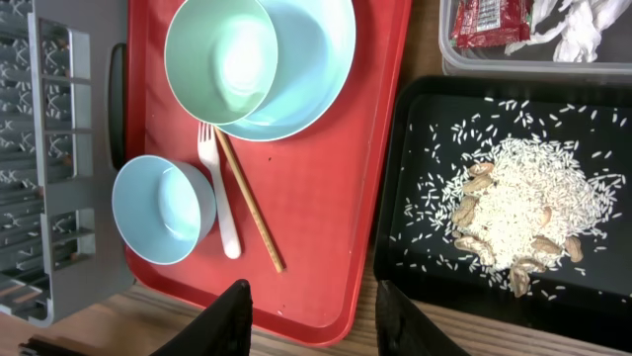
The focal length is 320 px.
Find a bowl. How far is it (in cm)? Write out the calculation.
Location: (163, 197)
Endpoints: (122, 167), (197, 242)
Span in pixels = √((197 − 122)² + (242 − 167)²) = 106 px
Real span ≈ 11.6 cm
Distance = focal length × real span / span in pixels = 320 × 11.6 / 106 = 35.0 cm
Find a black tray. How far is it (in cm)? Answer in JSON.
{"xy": [587, 315], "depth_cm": 26.8}
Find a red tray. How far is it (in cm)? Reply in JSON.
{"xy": [312, 172], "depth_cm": 32.7}
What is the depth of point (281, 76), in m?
0.306
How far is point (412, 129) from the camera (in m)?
0.290
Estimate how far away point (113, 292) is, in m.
0.406
